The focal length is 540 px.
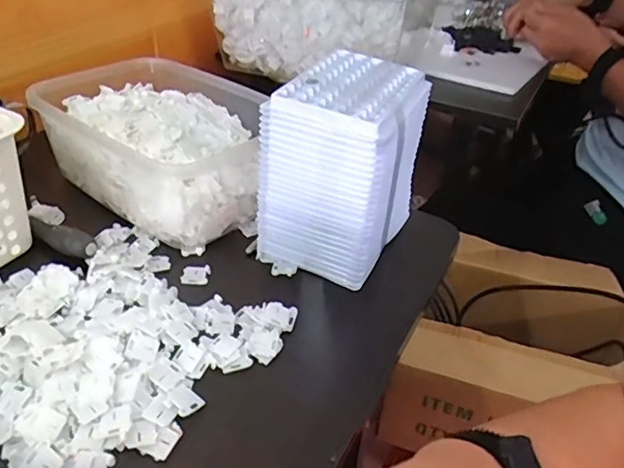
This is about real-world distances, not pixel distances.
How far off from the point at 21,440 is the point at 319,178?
0.829ft

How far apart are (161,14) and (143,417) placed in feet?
2.059

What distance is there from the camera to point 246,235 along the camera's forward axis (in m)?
0.501

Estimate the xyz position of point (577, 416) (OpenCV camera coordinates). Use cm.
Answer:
(14.7, 10.1, 30.0)

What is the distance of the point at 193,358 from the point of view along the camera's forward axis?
368mm

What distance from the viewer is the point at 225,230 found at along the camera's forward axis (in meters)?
0.488

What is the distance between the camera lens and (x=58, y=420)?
320 mm

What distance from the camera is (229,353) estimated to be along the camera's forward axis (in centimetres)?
37.5

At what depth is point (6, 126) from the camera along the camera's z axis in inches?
16.49

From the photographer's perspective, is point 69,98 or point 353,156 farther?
point 69,98

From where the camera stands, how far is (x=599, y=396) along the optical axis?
0.325 metres

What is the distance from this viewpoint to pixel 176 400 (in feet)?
1.103

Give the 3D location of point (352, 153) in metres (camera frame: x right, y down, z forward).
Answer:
(0.028, -0.056, 0.380)

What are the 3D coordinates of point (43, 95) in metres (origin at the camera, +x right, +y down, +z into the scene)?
(-0.260, -0.134, 0.524)

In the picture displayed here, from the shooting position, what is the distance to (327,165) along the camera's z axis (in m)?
0.395

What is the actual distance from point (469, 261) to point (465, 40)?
44.5 centimetres

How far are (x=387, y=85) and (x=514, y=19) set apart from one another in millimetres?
675

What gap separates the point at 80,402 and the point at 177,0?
0.634 metres

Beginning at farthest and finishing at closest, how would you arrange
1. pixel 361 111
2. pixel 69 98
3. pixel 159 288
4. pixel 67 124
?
pixel 69 98
pixel 67 124
pixel 159 288
pixel 361 111

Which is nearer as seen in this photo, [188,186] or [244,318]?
[244,318]

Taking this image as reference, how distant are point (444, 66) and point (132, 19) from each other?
50.4 centimetres

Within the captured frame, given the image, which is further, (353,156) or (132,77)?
(132,77)

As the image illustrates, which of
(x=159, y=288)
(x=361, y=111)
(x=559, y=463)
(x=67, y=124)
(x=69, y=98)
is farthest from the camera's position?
(x=69, y=98)
